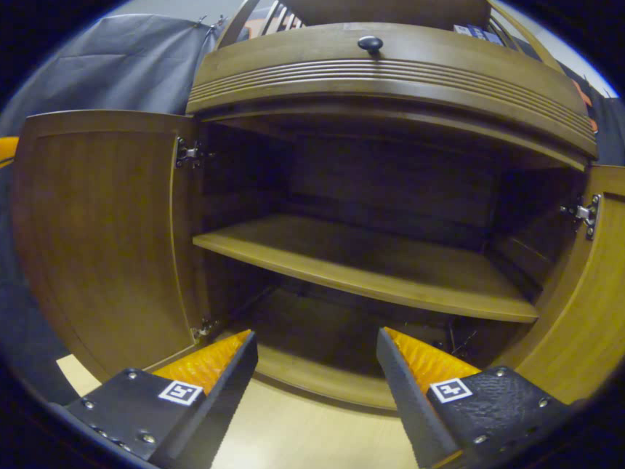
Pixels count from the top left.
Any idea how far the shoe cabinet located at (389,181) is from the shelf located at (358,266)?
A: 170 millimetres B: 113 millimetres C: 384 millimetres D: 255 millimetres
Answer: D
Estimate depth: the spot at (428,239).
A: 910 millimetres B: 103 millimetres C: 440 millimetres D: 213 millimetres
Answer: C
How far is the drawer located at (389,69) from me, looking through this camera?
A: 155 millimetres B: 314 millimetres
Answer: A
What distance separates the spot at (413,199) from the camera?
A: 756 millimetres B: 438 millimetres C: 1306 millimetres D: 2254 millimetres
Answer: B
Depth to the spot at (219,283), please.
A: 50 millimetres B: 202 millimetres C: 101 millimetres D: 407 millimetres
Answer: D
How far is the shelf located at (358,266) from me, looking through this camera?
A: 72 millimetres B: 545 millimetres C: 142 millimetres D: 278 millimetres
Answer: D
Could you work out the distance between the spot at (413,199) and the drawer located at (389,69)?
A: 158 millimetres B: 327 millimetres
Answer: B
